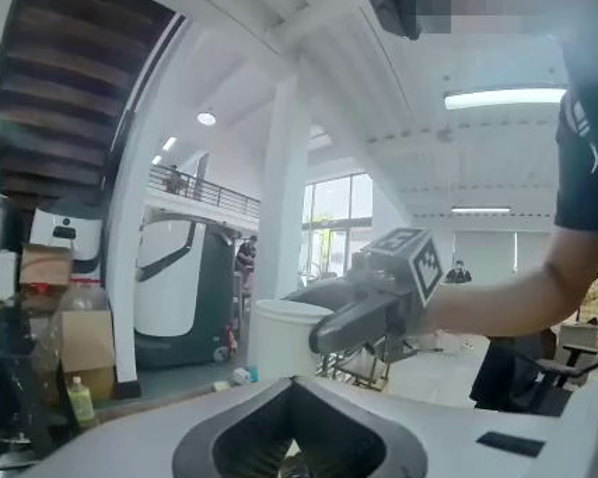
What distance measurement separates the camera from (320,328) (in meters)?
0.166

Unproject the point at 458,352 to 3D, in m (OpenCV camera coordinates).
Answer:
(2.526, 1.685, 2.560)

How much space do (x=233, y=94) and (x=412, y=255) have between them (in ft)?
20.454

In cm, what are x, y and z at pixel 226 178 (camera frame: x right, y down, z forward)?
(-250.9, -214.2, 714.4)

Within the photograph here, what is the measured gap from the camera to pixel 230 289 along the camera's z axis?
1498 millimetres

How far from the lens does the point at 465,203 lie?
3.756 meters

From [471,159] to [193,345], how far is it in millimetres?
4014

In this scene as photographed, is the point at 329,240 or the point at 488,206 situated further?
the point at 329,240

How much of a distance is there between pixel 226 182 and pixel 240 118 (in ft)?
7.382

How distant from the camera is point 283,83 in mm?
1627

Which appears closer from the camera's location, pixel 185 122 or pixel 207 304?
pixel 207 304

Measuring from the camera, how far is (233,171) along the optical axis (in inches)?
290.26

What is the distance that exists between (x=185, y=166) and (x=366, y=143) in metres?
6.834

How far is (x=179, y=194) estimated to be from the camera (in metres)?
6.165

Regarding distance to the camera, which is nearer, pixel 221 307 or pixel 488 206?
pixel 221 307

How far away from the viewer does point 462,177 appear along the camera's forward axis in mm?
3142

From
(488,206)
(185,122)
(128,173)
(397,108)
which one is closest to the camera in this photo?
(128,173)

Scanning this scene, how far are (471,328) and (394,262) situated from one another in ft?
0.513

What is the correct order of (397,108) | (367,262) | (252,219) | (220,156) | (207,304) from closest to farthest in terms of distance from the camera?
(367,262), (207,304), (397,108), (220,156), (252,219)

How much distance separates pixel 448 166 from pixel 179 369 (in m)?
4.167

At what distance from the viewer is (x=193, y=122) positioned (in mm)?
5723

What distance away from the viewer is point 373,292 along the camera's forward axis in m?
0.217

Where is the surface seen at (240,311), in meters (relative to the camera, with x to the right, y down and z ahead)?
(-0.546, 0.667, 1.833)
